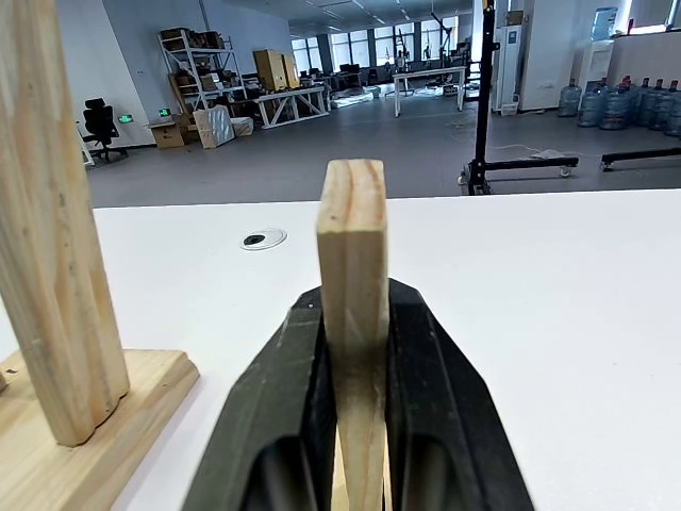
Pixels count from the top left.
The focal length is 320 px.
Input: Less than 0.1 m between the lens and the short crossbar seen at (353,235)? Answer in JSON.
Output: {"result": true}
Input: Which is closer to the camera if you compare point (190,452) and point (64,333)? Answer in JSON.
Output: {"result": "point (64,333)"}
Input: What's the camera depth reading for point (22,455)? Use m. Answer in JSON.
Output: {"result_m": 0.158}
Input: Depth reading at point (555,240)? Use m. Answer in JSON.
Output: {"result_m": 0.315}
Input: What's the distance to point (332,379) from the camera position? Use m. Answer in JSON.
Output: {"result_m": 0.071}
